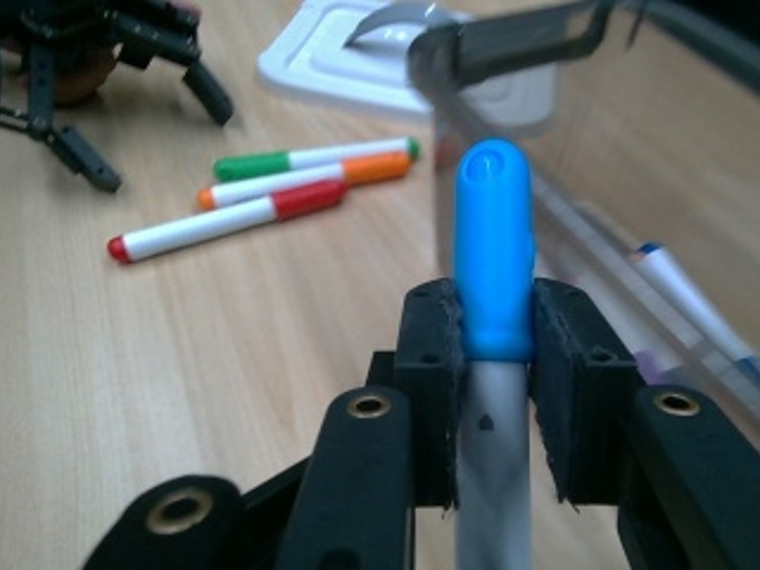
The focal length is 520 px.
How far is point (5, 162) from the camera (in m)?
0.327
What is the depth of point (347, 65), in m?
0.422
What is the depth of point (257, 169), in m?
0.326
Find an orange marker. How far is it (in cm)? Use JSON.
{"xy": [378, 167], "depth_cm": 34.2}
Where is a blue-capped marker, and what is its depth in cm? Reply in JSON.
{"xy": [495, 243], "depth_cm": 10.0}
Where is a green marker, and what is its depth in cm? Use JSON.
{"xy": [271, 162], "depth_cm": 32.8}
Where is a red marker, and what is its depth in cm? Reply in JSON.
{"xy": [317, 195], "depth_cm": 31.9}
